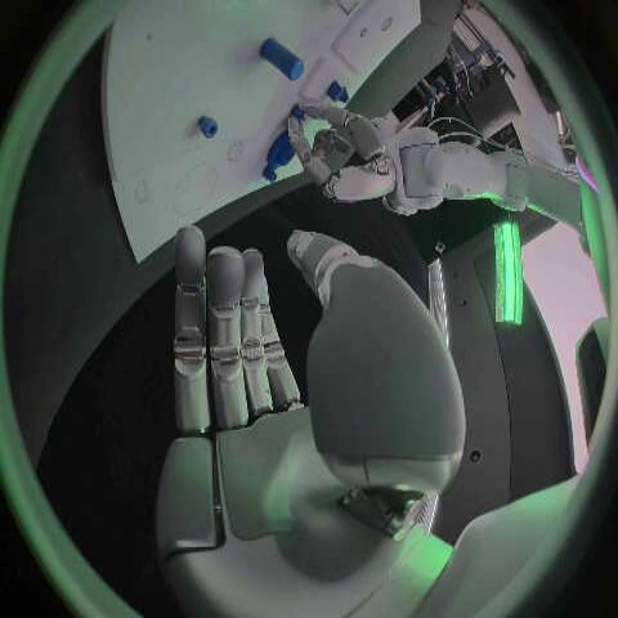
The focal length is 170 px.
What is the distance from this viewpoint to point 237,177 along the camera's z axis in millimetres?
217

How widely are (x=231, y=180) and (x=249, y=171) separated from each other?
0.117 feet

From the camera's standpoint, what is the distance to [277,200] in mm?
437

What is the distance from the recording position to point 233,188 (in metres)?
0.231

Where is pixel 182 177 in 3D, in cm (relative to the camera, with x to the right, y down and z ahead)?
(-12.5, -10.9, 13.3)

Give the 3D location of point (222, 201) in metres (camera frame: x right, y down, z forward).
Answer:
(-0.127, -0.133, 0.232)

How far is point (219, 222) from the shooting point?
300 millimetres

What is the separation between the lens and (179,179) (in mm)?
132

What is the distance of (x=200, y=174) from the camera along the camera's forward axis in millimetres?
153

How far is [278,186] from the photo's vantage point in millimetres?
399

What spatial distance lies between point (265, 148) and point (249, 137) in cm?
5.1

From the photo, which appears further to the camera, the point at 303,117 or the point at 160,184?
the point at 303,117

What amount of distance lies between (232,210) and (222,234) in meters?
0.045

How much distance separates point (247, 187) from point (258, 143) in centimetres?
8.0

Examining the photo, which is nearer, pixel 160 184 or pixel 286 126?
pixel 160 184

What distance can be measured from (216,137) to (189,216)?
0.322ft

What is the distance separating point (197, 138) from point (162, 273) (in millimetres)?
199

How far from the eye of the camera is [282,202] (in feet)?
1.482

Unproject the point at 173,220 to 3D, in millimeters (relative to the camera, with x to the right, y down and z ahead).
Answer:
(-160, -87, 167)

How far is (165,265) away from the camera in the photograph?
9.12 inches
